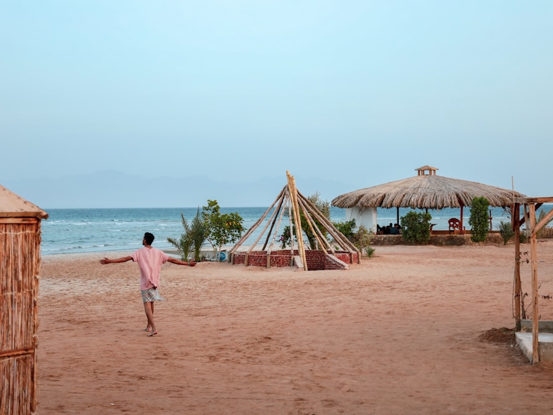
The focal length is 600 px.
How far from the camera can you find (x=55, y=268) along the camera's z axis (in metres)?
18.1

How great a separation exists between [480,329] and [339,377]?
2.82 metres

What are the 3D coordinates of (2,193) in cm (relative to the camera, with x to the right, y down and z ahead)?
(-187, -9, 414)

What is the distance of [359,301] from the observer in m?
10.4

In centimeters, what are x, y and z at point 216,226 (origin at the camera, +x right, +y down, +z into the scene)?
(-181, 56, 1816)

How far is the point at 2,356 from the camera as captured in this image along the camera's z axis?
13.4ft

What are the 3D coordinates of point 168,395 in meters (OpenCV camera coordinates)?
(-0.95, 1.66, 5.33)

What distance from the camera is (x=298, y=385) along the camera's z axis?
223 inches

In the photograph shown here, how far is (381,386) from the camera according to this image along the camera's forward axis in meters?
5.59

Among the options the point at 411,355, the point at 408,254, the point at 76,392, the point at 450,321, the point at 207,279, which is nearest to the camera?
the point at 76,392

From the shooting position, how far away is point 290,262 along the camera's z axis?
51.8ft

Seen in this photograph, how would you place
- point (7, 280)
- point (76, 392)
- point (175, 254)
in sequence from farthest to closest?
point (175, 254)
point (76, 392)
point (7, 280)

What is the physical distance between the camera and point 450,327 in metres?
8.06

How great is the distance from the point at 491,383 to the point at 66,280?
11.6 meters

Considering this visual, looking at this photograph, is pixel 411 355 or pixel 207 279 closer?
pixel 411 355

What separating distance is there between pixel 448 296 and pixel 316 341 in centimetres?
410

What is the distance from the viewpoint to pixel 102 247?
34.0m

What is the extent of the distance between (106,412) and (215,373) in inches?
58.0

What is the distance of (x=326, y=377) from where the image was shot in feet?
19.5

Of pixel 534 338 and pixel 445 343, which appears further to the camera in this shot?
pixel 445 343

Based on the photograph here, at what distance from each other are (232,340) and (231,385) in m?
1.91

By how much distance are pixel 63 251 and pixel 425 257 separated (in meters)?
21.1
